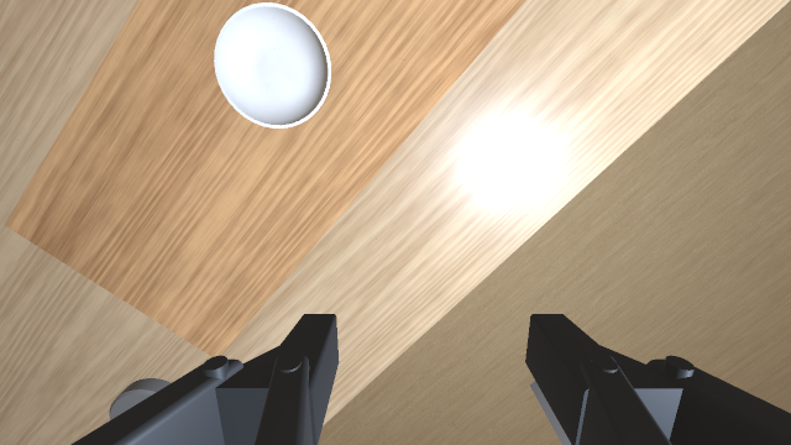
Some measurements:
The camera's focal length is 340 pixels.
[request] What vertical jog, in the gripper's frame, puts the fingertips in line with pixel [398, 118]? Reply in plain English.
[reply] Viewed through the wrist-mounted camera, pixel [398, 118] is displaced vertically from the gripper's boresight by 6.9 cm up.
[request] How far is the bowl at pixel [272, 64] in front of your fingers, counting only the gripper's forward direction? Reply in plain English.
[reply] Looking down the gripper's axis, the fingertips are behind the bowl by 26.7 cm.
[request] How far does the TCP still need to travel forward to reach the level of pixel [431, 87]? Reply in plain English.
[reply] The approach-axis offset between the TCP and pixel [431, 87] is 27.6 cm.
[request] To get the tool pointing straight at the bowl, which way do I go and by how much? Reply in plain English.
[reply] To aim the arm at the bowl, jog it 12.9 cm to the left and 11.7 cm up.
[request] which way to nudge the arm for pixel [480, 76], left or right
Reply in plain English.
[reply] In this image, pixel [480, 76] sits on the gripper's right.
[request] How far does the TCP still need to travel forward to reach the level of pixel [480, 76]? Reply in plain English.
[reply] Projected onto the approach axis, the distance from the fingertips to pixel [480, 76] comes to 27.9 cm.
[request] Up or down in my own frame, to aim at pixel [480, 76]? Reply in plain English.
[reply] Pointing the TCP at pixel [480, 76] means moving it in the image up.
